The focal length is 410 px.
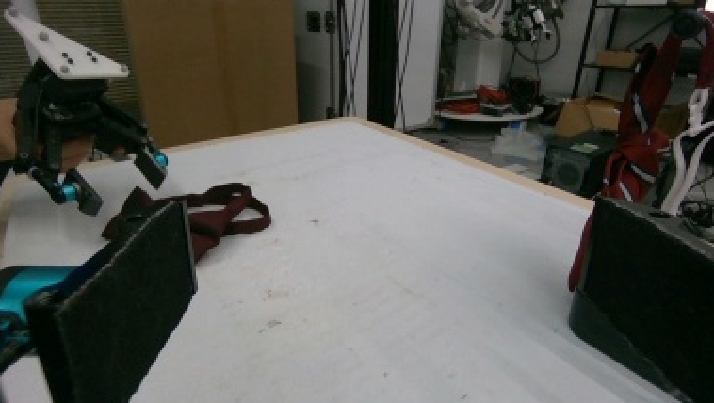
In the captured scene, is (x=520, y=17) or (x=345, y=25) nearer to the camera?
(x=345, y=25)

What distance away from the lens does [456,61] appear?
2976 millimetres

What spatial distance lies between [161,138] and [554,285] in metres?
1.84

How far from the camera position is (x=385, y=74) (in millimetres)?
1458

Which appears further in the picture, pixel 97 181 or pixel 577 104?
pixel 577 104

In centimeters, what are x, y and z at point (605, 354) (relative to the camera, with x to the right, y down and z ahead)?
(15.1, 9.4, 25.4)

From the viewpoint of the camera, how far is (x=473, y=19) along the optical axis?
8.562 ft

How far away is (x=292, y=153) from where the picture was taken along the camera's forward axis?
586mm

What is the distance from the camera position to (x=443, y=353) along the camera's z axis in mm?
256

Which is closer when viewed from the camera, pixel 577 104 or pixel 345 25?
pixel 345 25

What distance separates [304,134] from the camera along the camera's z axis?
672mm

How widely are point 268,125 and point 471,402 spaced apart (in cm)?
195.1

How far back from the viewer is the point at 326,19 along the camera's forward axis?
7.023ft

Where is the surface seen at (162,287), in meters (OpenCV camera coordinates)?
(-0.036, 0.016, 0.075)

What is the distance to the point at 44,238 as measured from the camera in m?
0.37

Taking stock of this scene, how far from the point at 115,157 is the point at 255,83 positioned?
5.356ft

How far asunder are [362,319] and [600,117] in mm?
2515
